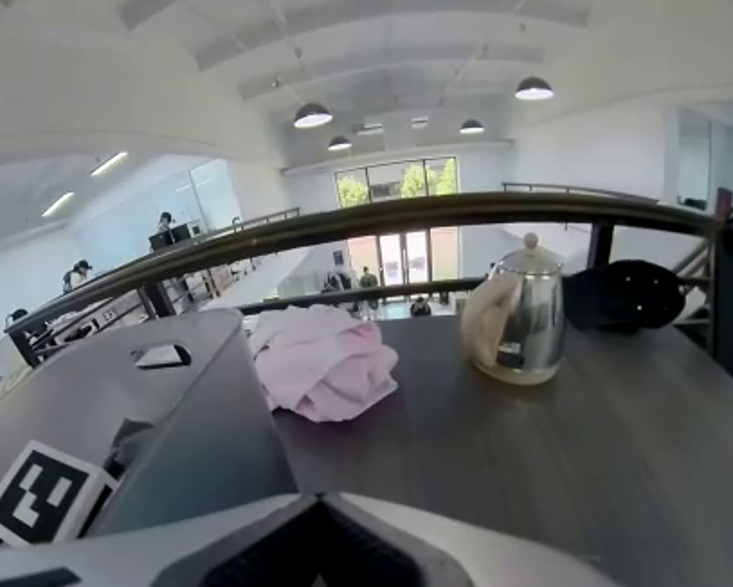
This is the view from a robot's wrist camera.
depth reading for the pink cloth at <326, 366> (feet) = 1.2
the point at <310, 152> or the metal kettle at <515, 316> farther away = point at <310, 152>
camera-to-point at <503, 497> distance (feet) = 0.8
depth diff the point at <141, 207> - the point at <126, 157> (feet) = 2.2
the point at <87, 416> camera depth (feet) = 0.6
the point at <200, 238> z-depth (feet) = 11.7
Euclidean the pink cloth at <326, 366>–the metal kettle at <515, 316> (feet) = 0.9
